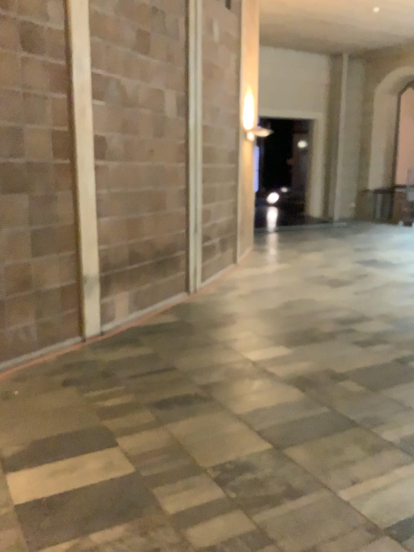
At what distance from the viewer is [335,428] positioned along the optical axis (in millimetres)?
3064

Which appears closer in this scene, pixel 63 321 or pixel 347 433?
pixel 347 433

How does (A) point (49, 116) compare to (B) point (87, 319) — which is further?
(B) point (87, 319)

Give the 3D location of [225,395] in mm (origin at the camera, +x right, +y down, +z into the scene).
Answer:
(130, 820, 3539)

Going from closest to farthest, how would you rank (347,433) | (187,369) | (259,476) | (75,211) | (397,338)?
(259,476)
(347,433)
(187,369)
(75,211)
(397,338)

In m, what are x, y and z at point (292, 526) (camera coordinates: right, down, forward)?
(0.37, 1.08, 2.22)

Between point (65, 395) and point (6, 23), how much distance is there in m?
2.62

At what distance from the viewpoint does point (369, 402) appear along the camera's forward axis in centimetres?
342

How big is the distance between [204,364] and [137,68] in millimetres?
2809

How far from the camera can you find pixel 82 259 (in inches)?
177

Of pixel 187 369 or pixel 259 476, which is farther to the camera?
pixel 187 369

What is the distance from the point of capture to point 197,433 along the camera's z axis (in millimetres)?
3020

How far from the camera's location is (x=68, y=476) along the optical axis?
102 inches

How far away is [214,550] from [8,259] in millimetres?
2636

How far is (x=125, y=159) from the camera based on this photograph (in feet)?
15.9

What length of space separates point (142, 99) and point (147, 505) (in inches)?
148

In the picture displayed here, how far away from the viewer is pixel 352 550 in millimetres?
2090

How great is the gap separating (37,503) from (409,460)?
1.90 m

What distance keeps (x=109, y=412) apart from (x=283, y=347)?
177 centimetres

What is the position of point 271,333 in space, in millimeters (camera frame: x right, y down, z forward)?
(603, 539, 4833)

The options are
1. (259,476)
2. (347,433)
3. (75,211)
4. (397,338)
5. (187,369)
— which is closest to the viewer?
(259,476)

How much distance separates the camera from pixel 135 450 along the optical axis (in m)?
2.84

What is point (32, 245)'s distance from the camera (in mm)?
4027
